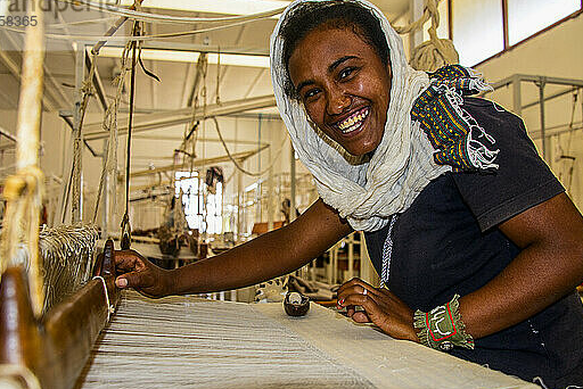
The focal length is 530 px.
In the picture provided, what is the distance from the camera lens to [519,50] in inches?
212

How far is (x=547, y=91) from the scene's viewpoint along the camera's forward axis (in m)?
5.15

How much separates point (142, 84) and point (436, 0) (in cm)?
767

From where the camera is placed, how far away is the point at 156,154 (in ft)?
35.1

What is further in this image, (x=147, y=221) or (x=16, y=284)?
(x=147, y=221)

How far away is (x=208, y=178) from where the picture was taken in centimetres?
411

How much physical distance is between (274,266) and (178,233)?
227cm

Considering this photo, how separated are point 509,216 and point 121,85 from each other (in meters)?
0.87

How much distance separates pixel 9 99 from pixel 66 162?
8.02 m

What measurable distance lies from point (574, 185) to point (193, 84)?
5807 millimetres

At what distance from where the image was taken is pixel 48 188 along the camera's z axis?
488 centimetres

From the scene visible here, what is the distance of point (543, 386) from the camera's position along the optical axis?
0.80 meters

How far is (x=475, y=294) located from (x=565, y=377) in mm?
211

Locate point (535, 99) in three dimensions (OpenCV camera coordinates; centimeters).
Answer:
(232, -90, 504)

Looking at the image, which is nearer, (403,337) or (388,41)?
(403,337)

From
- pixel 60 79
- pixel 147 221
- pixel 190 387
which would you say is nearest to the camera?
pixel 190 387

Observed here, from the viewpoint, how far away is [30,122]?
300mm

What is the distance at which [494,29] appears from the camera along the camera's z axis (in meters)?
5.71

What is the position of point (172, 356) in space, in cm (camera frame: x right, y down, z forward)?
(-14, 19, 61)

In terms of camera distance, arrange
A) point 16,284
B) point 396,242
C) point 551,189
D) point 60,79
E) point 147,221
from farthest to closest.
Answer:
point 147,221 > point 60,79 > point 396,242 > point 551,189 > point 16,284

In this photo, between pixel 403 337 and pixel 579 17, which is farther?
pixel 579 17

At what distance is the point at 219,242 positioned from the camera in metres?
5.25

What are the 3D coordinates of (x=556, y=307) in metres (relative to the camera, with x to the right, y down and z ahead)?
(0.42, 0.18, 0.84)
